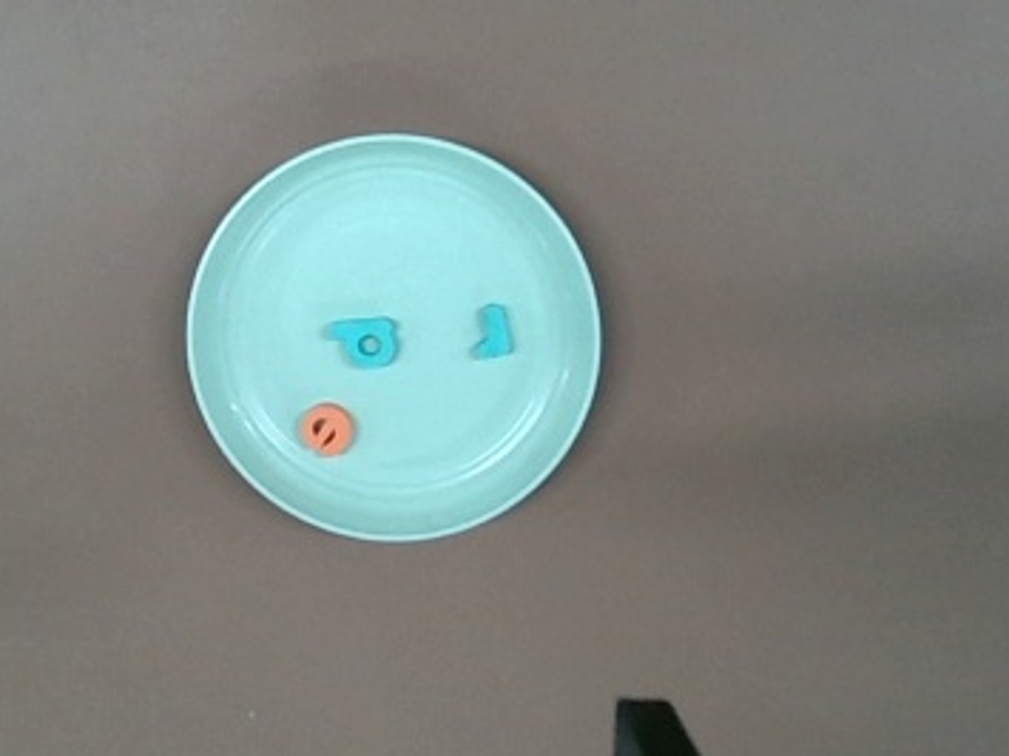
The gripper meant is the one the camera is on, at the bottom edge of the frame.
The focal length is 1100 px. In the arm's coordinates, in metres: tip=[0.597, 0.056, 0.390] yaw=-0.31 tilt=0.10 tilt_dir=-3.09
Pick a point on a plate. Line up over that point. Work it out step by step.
Plate: at (387, 282)
Where the gripper would land: (416, 325)
Error right in the image ≈ -0.014 m
Error up in the image ≈ 0.022 m
Image right, in the arm's axes = (cos(yaw), sin(yaw)) = (cos(-0.31), sin(-0.31)) = (0.952, -0.305)
Image up, in the arm's axes = (-sin(yaw), cos(yaw)) = (0.305, 0.952)
Move = error right × image right + error up × image up = -0.014 × (0.952, -0.305) + 0.022 × (0.305, 0.952) = (-0.007, 0.025) m
Target = tip + move = (0.597, 0.056) + (-0.007, 0.025) = (0.590, 0.081) m
Distance to move = √((-0.007)² + 0.025²) = 0.026 m
Lined up before moving (within 0.02 m)? 0.026 ≥ 0.02, so no
